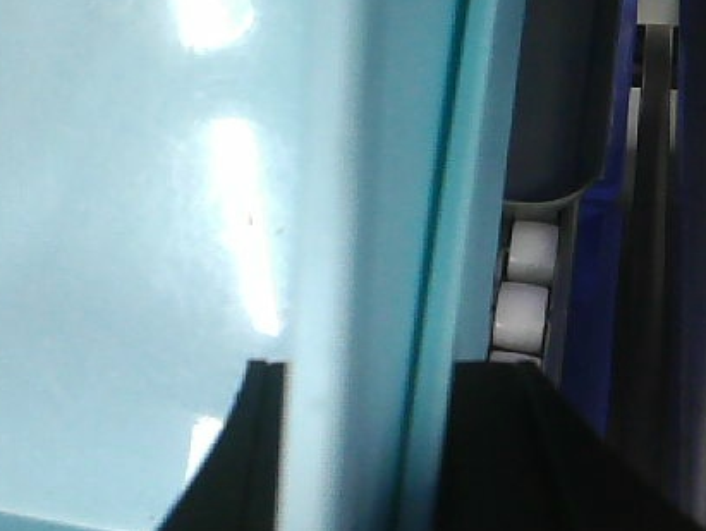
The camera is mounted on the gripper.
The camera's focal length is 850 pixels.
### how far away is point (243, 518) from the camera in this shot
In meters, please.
approximately 0.080 m

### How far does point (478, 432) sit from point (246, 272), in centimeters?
approximately 10.8 cm

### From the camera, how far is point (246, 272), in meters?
approximately 0.193 m

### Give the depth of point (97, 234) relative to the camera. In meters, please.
approximately 0.198 m

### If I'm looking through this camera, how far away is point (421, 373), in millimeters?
approximately 98 mm

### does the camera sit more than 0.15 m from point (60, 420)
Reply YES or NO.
YES

